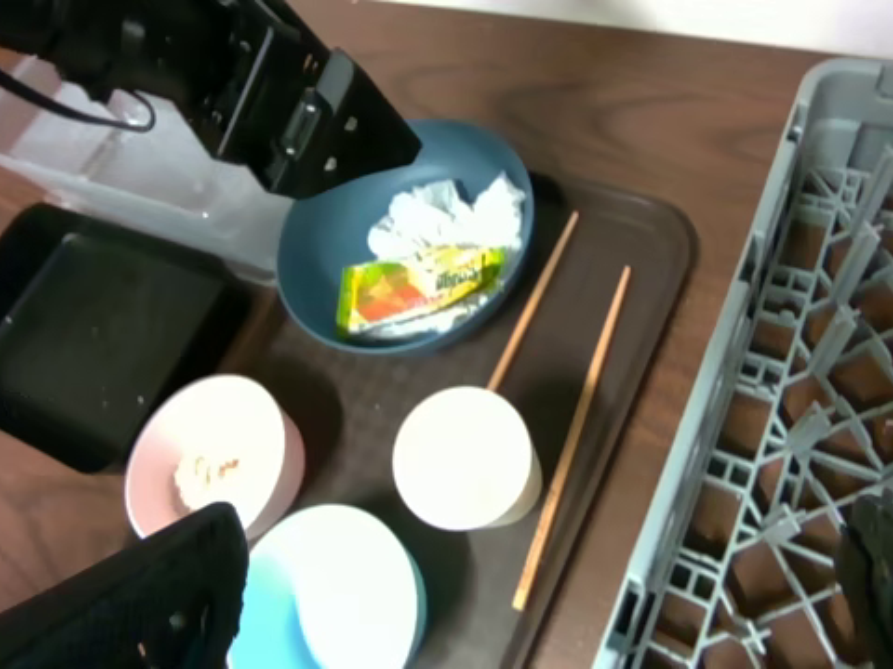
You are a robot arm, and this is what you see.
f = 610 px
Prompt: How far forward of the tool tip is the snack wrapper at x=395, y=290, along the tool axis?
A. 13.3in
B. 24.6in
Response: A. 13.3in

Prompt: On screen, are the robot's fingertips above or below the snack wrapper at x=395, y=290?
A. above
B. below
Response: B. below

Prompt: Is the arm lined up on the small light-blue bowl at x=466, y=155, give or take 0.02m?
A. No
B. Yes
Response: A. No

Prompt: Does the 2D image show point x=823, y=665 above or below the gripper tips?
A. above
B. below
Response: B. below

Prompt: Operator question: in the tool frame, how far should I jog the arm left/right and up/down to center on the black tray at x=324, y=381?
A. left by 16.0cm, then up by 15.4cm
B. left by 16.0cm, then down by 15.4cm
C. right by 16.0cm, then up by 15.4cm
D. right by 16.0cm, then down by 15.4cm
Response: B. left by 16.0cm, then down by 15.4cm

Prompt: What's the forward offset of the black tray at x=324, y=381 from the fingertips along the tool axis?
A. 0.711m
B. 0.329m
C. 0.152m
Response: B. 0.329m

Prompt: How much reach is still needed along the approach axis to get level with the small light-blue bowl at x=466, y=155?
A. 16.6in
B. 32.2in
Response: A. 16.6in

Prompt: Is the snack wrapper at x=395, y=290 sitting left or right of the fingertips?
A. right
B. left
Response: B. left

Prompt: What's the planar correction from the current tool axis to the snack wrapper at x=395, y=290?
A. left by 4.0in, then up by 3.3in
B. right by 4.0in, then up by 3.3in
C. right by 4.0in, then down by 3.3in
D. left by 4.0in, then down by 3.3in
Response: D. left by 4.0in, then down by 3.3in

